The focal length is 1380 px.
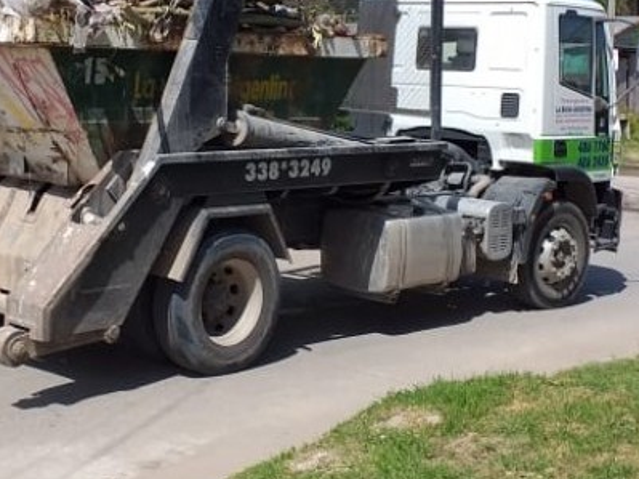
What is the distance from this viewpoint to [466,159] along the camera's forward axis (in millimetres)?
11695

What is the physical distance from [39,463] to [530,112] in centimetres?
596

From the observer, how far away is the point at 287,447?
25.1 feet

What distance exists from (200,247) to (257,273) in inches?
22.2

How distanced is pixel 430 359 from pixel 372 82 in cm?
287

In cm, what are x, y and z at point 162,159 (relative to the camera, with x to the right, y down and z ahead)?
(-97, -50, 853)

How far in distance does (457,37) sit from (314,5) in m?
2.09

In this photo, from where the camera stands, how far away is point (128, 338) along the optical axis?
9.34 meters

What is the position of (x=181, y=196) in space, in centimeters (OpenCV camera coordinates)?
(-87, -27, 870)

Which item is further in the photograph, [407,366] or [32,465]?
[407,366]

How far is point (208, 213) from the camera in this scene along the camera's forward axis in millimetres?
8892

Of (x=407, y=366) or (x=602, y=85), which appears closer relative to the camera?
(x=407, y=366)

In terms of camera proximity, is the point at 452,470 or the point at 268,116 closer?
the point at 452,470

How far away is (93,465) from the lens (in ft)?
23.9

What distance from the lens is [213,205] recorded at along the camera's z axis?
8994 millimetres

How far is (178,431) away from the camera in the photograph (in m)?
7.95

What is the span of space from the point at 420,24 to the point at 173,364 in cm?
399

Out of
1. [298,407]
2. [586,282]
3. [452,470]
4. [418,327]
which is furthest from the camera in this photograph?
[586,282]

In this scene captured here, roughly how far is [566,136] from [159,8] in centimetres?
453

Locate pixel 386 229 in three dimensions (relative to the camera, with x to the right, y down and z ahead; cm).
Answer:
(49, -7, 1016)

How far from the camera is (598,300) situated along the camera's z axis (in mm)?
12811

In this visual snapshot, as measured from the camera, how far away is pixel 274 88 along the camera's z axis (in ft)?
32.4

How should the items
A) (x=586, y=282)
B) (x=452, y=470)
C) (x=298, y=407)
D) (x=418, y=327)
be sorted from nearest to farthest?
(x=452, y=470)
(x=298, y=407)
(x=418, y=327)
(x=586, y=282)
